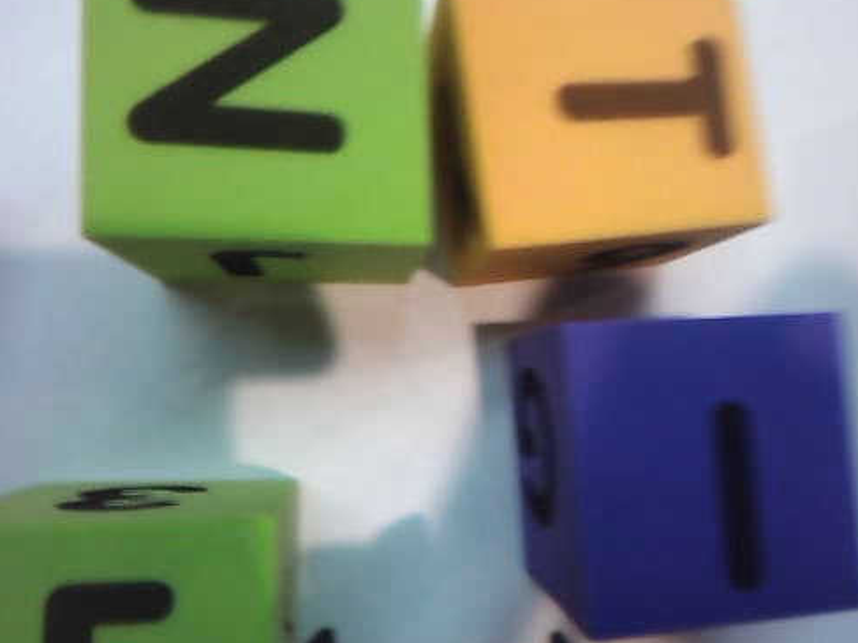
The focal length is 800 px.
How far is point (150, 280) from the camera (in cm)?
16.4
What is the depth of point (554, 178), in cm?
13.1
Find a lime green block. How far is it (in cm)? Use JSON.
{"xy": [184, 185], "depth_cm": 11.8}
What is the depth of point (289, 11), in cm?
12.4
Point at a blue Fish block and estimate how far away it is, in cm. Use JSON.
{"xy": [689, 485], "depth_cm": 13.1}
